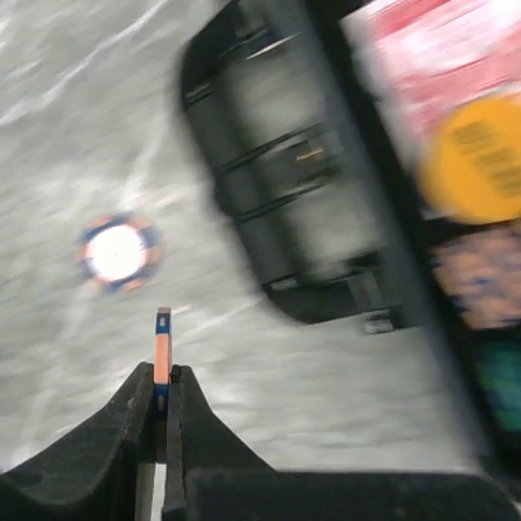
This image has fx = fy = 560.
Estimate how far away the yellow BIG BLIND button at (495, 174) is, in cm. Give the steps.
Physical size ~ 4.8 cm
Endpoints: (461, 106), (518, 217)
Size in the image = sqrt((518 - 461)**2 + (217 - 106)**2) = 125 px
Distance from the camera = focal length * physical size / size in the image = 560 * 4.8 / 125 = 21.5 cm
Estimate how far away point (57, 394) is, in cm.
31.4
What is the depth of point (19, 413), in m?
0.322
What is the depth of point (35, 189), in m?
0.296
